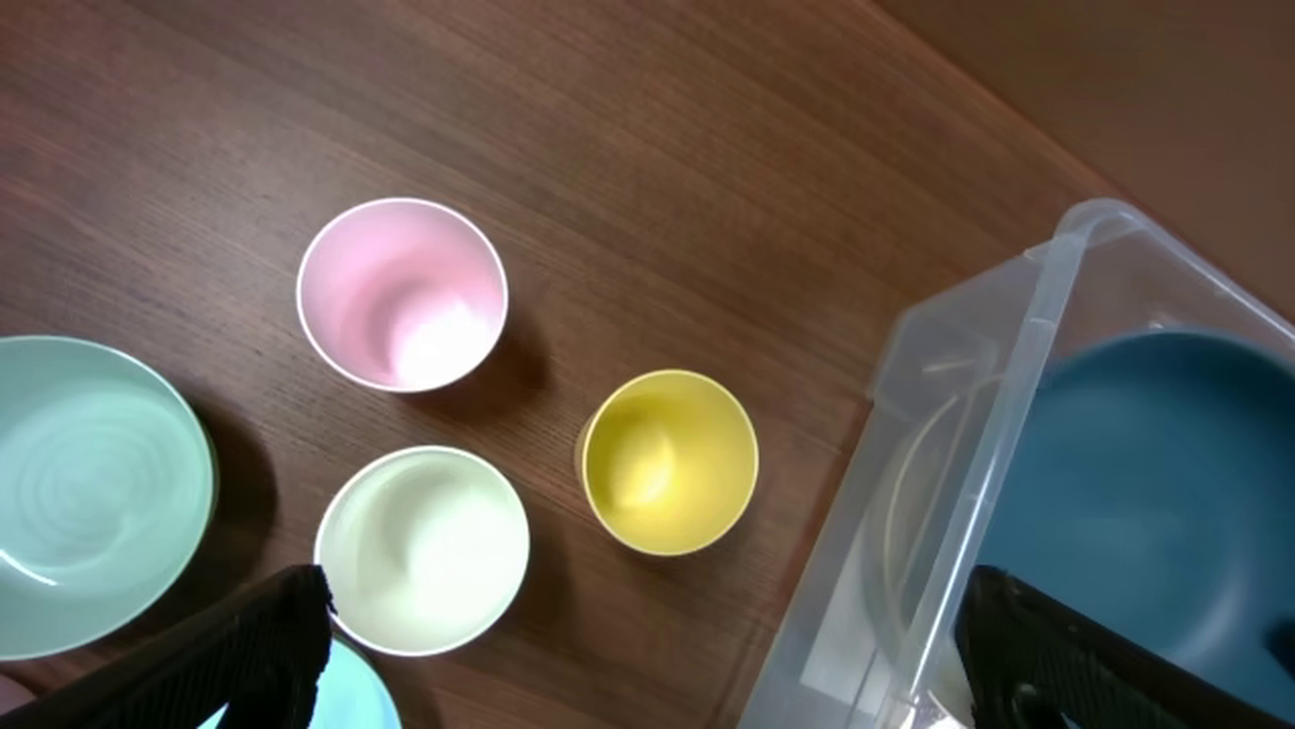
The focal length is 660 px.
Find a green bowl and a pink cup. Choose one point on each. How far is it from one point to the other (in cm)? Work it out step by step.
Green bowl: at (106, 448), depth: about 29.0 cm
Pink cup: at (401, 284), depth: about 32.7 cm
Difference in the image plane: about 14.2 cm
Depth difference = 32.7 - 29.0 = 3.7 cm
Distance = sqrt(difference in the image plane^2 + depth difference^2) = sqrt(14.2^2 + 3.7^2) = 14.7 cm
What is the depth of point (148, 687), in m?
0.06
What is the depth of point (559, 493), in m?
0.34
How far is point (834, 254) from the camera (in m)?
0.40
